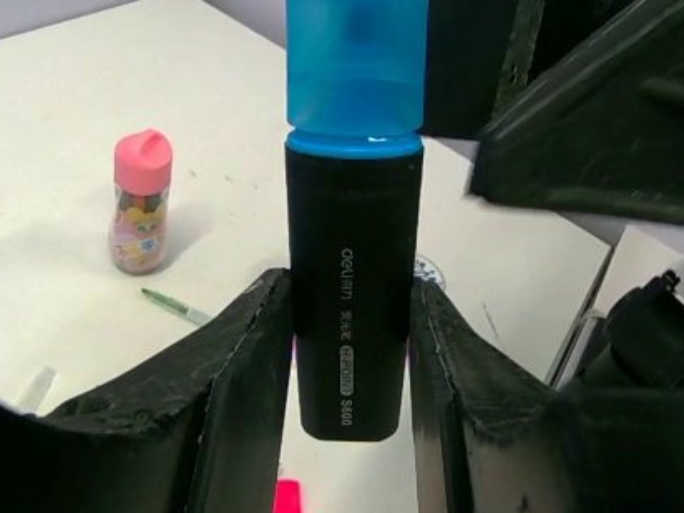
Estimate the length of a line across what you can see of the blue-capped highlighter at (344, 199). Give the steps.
Actual size ≈ 2.6 cm
Opposite edges: (288, 199), (419, 199)
Size in the image = 419 - 288 = 131 px
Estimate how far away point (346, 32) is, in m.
0.112
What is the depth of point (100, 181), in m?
0.619
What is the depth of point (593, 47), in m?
0.112
